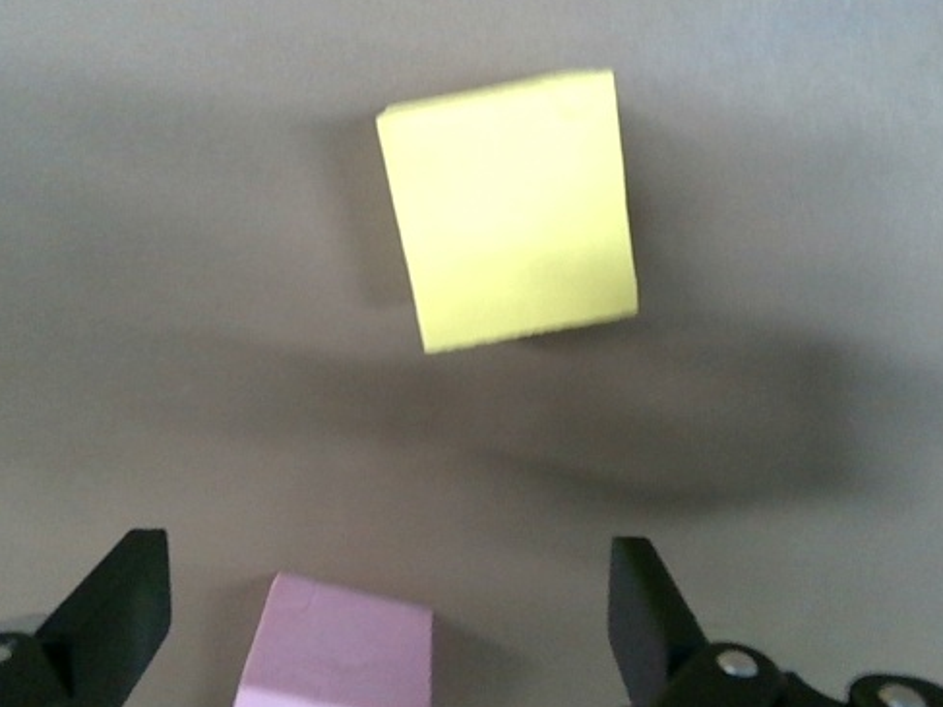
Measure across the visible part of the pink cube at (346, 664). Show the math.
Physical size ≈ 6.5 cm
Opposite edges: (247, 661), (431, 667)
Size in the image = sqrt((431 - 247)^2 + (667 - 661)^2) = 184 px
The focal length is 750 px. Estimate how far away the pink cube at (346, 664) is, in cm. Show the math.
Distance from the camera = focal length * physical size / size in the image = 750 * 6.5 / 184 = 26.5 cm
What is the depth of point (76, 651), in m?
0.115
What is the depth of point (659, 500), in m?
0.282
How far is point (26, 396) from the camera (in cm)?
26.8
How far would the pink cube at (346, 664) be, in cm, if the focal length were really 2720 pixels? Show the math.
Distance from the camera = focal length * physical size / size in the image = 2720 * 6.5 / 184 = 96.1 cm
